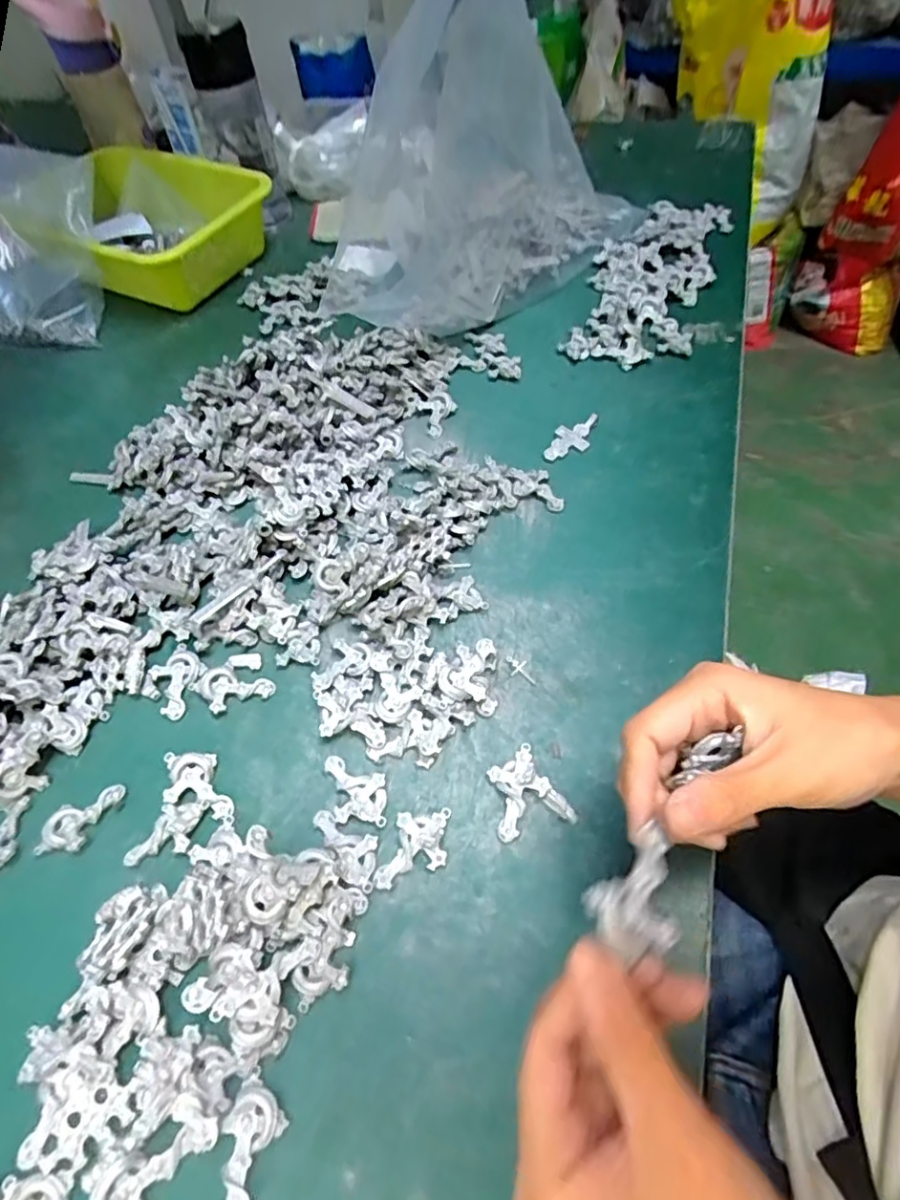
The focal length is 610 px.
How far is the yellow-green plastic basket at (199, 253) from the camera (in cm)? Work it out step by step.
Edge pixels: (91, 246), (265, 245)
Physical span ≈ 19.6 cm
Span in the image = √((265 - 91)² + (246 - 245)²) = 174 px
Distance from the camera = focal length × physical span / span in the image = 610 × 19.6 / 174 = 68.7 cm
